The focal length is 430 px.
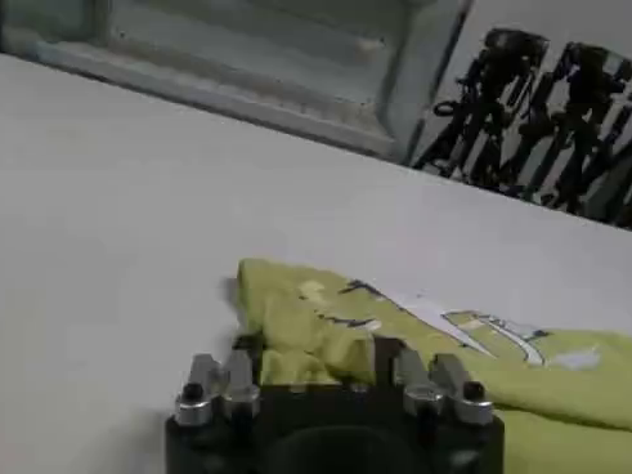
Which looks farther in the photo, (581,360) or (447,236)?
(447,236)

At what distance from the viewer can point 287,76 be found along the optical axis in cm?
136.1

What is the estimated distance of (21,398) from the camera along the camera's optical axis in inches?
6.43

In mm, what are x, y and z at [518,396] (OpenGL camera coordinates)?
(113, -89, -241)

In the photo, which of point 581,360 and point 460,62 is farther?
point 460,62

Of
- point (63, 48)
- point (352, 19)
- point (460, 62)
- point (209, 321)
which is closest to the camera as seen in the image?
point (209, 321)

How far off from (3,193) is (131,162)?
0.398 ft

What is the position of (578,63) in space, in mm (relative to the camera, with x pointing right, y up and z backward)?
(704, 465, -1176)

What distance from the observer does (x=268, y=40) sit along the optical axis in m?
1.313

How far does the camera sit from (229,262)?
295mm

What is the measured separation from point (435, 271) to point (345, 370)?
18.0 centimetres

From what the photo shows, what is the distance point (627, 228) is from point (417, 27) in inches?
35.21

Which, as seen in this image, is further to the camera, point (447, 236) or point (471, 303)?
point (447, 236)

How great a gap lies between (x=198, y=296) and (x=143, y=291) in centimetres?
3.2

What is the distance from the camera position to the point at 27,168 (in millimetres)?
329

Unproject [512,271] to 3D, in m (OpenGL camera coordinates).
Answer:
(0.193, -0.034, -0.425)

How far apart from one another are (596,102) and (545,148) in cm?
16.9

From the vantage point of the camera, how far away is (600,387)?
0.275 metres

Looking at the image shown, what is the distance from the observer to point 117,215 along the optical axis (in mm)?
307

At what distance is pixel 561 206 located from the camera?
4.717 ft

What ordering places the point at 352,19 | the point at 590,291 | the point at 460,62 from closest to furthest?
the point at 590,291
the point at 352,19
the point at 460,62

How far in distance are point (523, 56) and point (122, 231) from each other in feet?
3.636

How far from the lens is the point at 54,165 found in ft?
1.134
